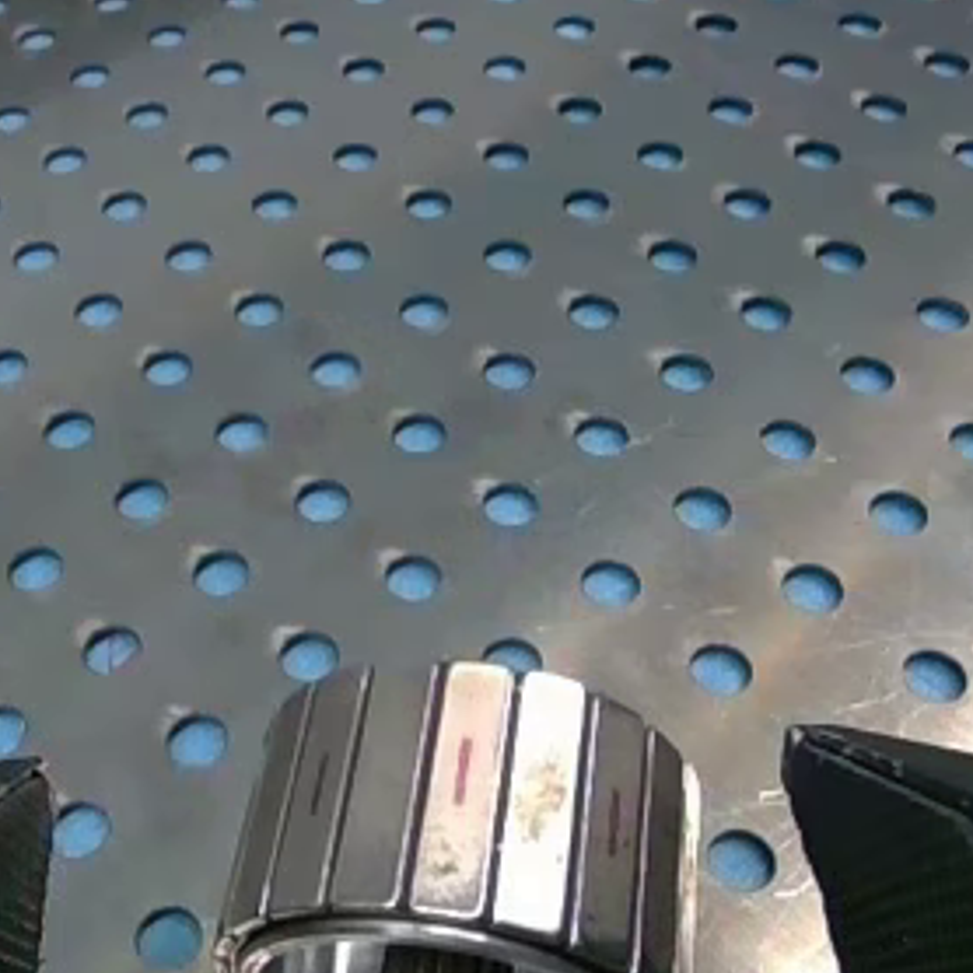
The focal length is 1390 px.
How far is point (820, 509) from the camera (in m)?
0.155
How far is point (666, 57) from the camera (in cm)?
20.4
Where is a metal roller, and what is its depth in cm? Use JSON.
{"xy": [456, 908], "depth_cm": 9.3}
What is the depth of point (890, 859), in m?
0.094
